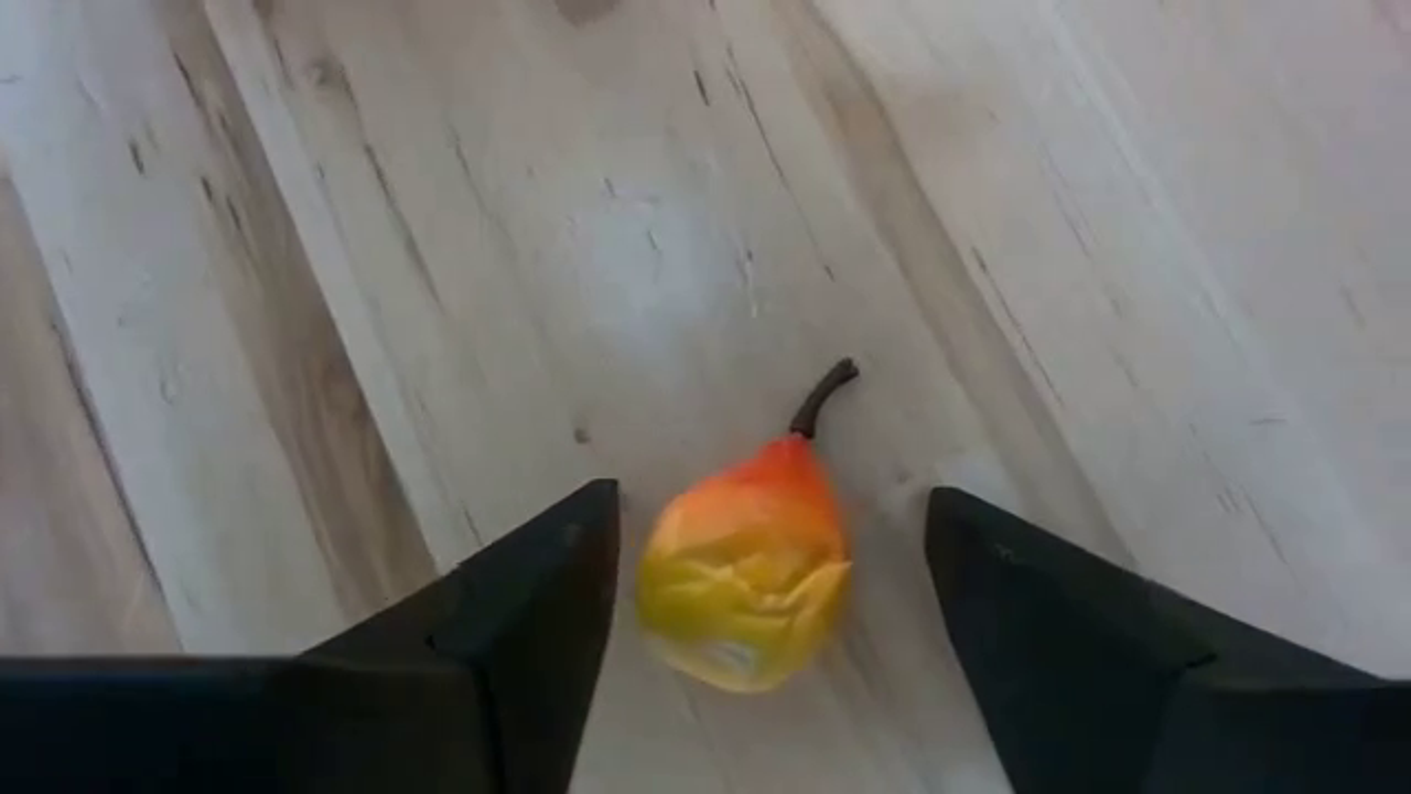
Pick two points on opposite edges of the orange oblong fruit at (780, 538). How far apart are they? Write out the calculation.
Actual span ~ 2.2 cm
Opposite edges: (725, 471), (839, 609)
Span in the image = sqrt((839 - 725)**2 + (609 - 471)**2) = 179 px
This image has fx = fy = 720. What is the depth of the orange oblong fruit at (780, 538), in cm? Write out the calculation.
Depth = focal length * actual span / span in the image = 720 * 2.2 / 179 = 8.8 cm
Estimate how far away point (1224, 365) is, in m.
0.110
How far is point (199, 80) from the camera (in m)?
0.129
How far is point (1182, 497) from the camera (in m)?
0.108
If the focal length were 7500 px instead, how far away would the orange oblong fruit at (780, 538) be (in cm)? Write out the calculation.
Depth = focal length * actual span / span in the image = 7500 * 2.2 / 179 = 92.2 cm
